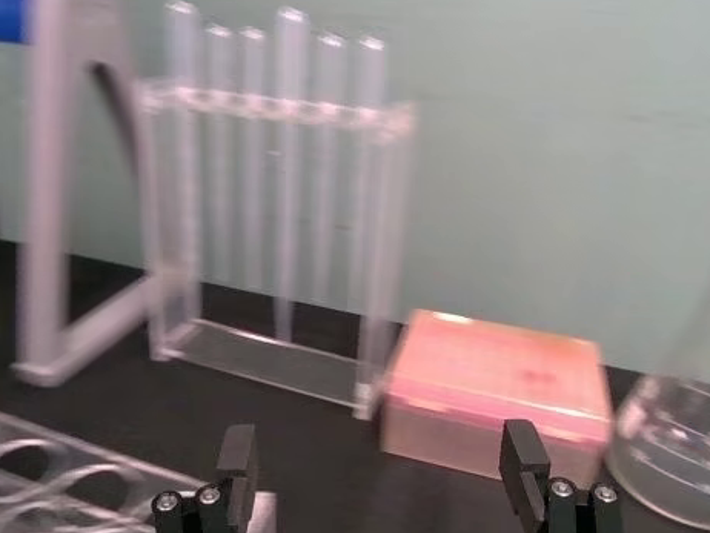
Estimate depth: the surface at (593, 449). (Unit: centimeters) 31.7 centimeters
From where this photo was taken, how far away is the pink tip box at (497, 393), in centimeters? 32.9 centimeters
Need the farther of the surface at (661, 275) and the surface at (117, 436) from the camera. the surface at (661, 275)
please estimate depth for the surface at (63, 228)
(Unit: centimeters) 37.2 centimeters
